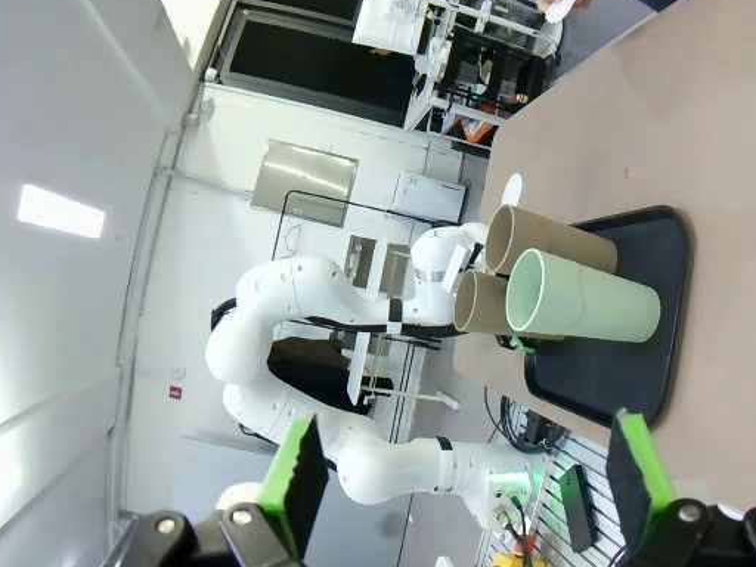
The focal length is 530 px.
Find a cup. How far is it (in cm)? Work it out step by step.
Location: (557, 297)
Edges: (580, 336), (586, 267)
Size in the image = √((586 − 580)² + (336 − 267)²) = 69 px
Actual size ≈ 7.3 cm
Depth = focal length × actual size / size in the image = 530 × 7.3 / 69 = 56.1 cm
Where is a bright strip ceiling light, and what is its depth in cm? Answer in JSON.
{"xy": [42, 208], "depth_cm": 215.7}
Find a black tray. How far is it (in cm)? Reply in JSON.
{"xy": [592, 378], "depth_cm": 66.6}
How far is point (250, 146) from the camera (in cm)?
426.9
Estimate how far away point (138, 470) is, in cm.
381.0
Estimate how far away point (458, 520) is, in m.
3.157
